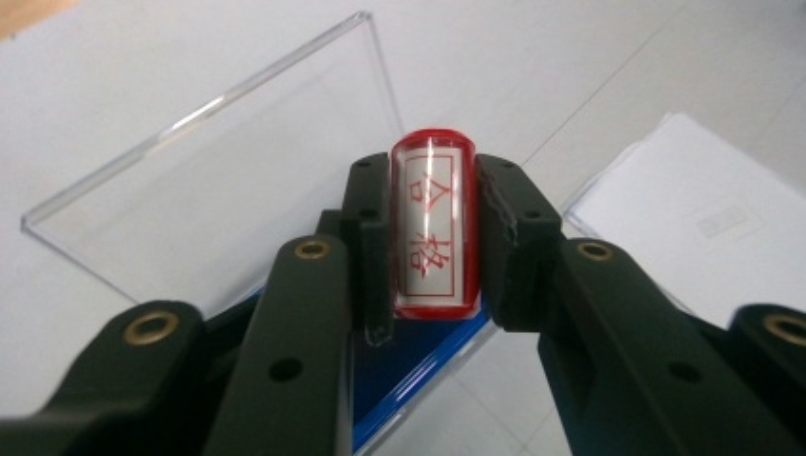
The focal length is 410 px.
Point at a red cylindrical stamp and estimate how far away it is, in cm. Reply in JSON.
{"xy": [434, 213], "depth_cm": 10.3}
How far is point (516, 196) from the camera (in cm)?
9.2
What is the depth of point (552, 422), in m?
0.188
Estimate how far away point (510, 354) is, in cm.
20.0
